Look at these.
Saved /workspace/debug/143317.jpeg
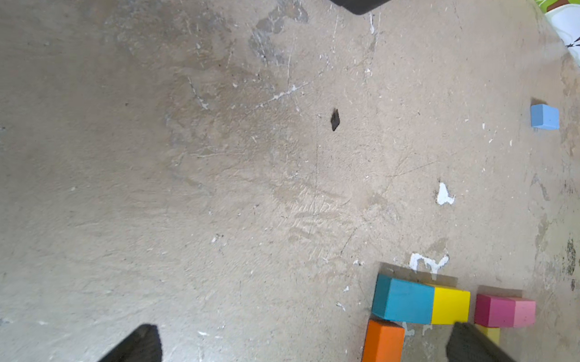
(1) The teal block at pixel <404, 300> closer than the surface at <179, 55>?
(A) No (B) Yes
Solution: (A) No
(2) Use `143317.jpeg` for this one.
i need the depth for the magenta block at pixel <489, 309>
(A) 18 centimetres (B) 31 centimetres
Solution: (B) 31 centimetres
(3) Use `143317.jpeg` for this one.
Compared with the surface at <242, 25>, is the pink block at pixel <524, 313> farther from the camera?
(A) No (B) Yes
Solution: (B) Yes
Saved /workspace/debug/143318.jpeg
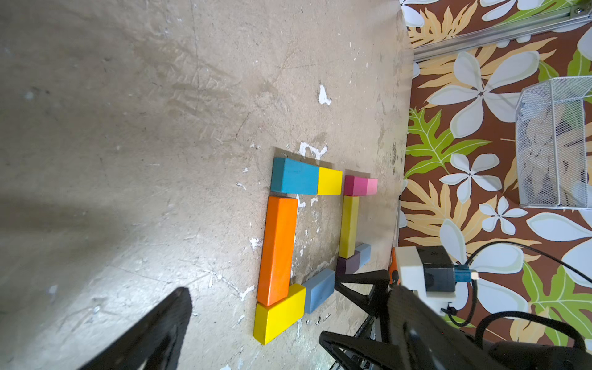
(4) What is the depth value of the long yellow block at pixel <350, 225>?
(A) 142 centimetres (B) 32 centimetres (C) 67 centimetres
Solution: (B) 32 centimetres
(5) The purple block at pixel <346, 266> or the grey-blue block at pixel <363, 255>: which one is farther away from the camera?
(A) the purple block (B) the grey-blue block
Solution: (B) the grey-blue block
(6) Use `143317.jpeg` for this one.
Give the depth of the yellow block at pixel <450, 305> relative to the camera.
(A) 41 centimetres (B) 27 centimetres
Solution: (B) 27 centimetres
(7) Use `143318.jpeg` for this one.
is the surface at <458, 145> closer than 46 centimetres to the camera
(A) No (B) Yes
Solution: (A) No
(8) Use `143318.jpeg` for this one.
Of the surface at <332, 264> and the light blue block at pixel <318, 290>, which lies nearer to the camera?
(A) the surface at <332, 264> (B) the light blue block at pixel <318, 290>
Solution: (B) the light blue block at pixel <318, 290>
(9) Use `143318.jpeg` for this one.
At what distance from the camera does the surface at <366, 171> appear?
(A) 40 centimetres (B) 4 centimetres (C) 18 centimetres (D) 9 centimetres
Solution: (A) 40 centimetres
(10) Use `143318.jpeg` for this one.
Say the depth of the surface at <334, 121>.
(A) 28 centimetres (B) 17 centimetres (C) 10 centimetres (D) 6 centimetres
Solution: (A) 28 centimetres
